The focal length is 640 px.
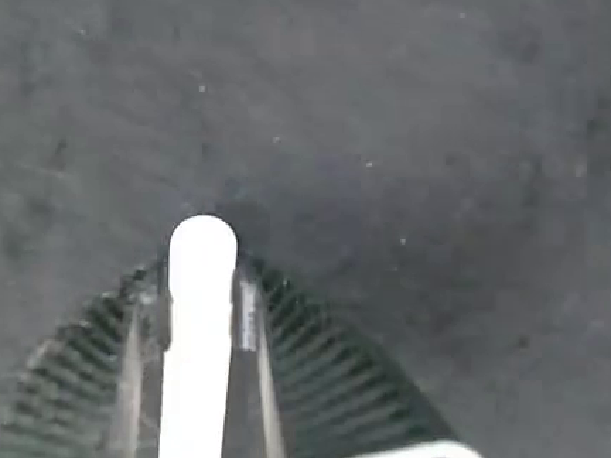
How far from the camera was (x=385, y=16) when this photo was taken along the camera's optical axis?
10.3 centimetres

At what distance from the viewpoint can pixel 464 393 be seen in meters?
0.142

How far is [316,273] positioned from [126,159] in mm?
42

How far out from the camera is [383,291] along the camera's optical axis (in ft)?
0.420

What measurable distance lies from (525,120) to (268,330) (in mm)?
57

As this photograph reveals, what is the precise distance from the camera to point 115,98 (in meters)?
0.104

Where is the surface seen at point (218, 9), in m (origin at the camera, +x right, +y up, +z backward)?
(-0.014, 0.035, -0.099)

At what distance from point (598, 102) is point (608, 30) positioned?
0.012m

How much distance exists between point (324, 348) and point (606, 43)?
68 millimetres

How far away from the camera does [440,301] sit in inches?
5.14

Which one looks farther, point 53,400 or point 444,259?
point 444,259

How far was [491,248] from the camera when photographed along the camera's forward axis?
0.126 metres

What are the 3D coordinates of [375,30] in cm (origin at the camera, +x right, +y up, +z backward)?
(1.1, 3.2, -10.4)

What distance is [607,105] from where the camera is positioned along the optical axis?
0.115m

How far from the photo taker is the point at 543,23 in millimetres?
107

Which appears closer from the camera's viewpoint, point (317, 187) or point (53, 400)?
point (53, 400)

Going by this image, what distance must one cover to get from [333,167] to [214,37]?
0.101 feet

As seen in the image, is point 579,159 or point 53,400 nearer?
point 53,400

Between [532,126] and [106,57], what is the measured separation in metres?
0.074

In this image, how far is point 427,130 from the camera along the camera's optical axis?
11.3 cm

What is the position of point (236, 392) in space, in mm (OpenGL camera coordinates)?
(-14, -33, -132)
